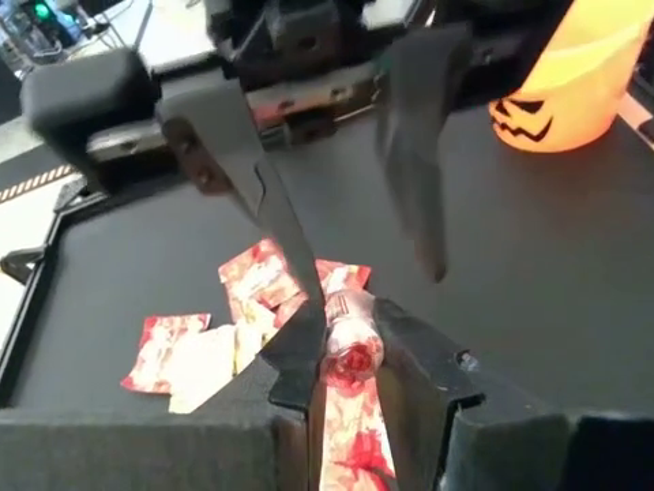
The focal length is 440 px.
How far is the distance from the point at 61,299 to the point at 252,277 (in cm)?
28.9

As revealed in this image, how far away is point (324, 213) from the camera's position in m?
0.486

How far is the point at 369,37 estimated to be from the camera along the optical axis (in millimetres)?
158

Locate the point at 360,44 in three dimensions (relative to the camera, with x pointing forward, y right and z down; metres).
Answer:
(0.158, 0.012, -0.072)

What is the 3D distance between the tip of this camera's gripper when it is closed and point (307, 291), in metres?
0.031

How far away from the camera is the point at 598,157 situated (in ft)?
1.356

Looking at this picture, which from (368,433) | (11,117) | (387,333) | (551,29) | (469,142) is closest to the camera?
(387,333)

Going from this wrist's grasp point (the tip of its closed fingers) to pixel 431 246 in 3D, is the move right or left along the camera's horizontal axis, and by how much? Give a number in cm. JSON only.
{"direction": "right", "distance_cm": 2.8}

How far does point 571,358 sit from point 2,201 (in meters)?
3.261

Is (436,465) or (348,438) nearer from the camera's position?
(436,465)

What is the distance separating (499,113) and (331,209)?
0.191 metres

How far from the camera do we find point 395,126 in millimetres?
152

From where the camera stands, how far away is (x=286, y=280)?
1.415ft

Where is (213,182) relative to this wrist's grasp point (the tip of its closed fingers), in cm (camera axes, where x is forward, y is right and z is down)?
(6.2, -5.0, -4.5)

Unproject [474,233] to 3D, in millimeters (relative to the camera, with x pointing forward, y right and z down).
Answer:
(407, 134, -10)

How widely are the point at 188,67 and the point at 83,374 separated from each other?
0.430 m

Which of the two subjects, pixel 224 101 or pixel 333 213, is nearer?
pixel 224 101

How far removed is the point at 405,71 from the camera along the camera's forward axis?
0.146 metres

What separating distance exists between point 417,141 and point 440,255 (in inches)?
1.55

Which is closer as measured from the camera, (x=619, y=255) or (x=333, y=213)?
(x=619, y=255)

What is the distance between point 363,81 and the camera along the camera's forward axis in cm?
16.6

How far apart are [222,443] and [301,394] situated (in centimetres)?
2.9

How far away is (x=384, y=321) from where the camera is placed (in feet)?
0.303

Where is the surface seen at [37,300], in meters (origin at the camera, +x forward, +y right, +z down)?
(0.558, -0.380, 0.072)

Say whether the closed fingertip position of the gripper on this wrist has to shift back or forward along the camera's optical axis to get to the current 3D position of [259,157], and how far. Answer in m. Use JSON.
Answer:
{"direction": "forward", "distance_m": 0.035}

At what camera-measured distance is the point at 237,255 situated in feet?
1.615

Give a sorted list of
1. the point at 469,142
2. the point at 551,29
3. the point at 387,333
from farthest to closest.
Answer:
1. the point at 469,142
2. the point at 551,29
3. the point at 387,333
